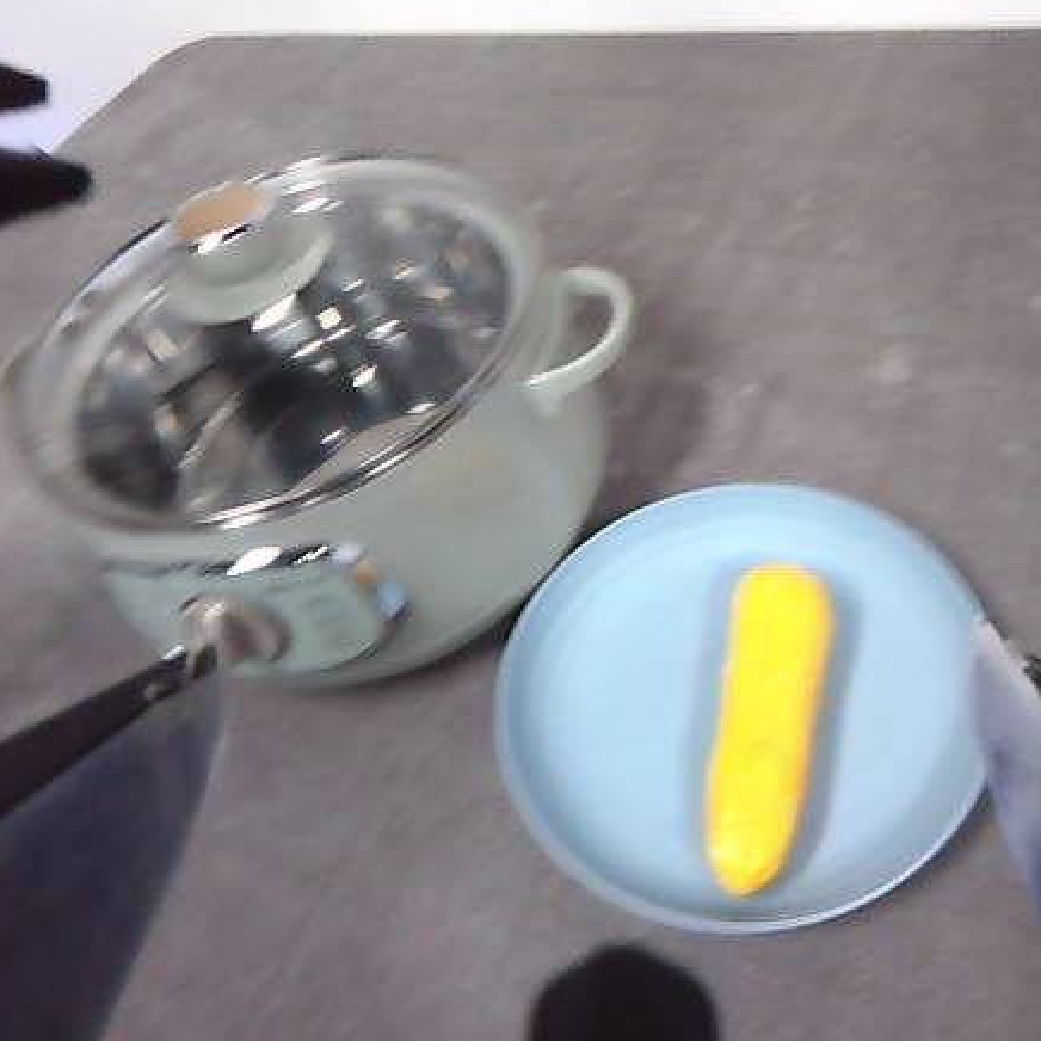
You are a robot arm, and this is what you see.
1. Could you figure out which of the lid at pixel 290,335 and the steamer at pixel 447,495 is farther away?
lid
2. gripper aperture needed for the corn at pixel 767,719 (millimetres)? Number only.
37
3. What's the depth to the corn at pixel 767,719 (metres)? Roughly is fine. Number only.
0.40
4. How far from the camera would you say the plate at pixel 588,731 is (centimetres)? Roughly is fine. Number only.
45
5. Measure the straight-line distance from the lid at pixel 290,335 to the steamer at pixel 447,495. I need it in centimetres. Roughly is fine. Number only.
19
